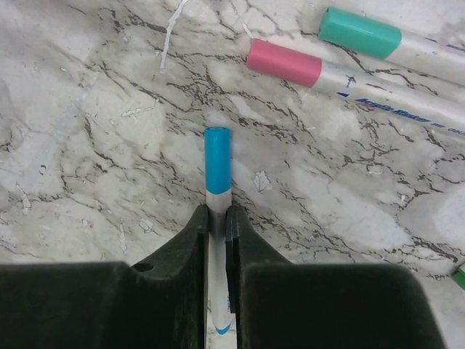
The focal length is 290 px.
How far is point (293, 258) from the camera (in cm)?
16.1
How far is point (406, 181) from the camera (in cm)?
14.2
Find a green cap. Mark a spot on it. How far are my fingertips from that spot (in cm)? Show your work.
Where the fingertips would meet: pixel (220, 211), depth: about 14.9 cm
Green cap: pixel (365, 35), depth: about 11.2 cm
Ahead = object depth - fingertip depth = 11.2 - 14.9 = -3.7 cm
Right of the fingertips: about 5.9 cm
Down from the fingertips: about -7.4 cm
Distance = sqrt(ahead^2 + right^2 + down^2) = sqrt((-3.7)^2 + 5.9^2 + (-7.4)^2) = 10.2 cm
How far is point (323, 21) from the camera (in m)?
0.11
